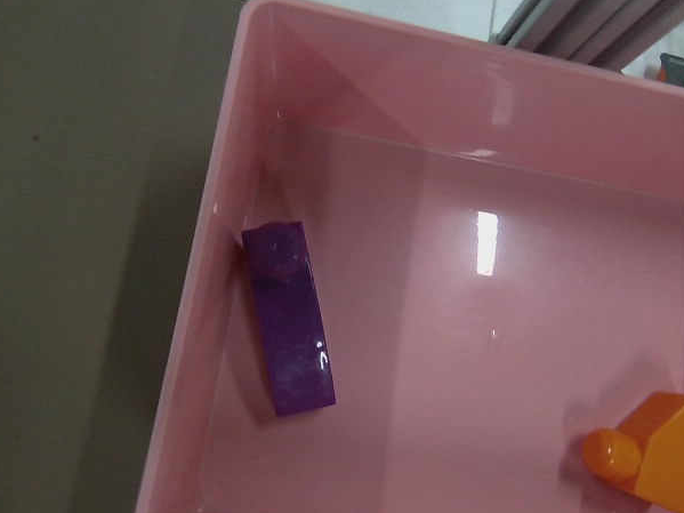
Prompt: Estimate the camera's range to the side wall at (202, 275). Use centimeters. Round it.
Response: About 20 cm.

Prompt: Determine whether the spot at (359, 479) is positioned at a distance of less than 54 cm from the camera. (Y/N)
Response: Y.

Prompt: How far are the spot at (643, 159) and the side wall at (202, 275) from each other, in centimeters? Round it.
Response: About 25 cm.

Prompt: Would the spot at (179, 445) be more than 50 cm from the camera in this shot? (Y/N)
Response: N.

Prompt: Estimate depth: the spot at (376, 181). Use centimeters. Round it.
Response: About 32 cm.

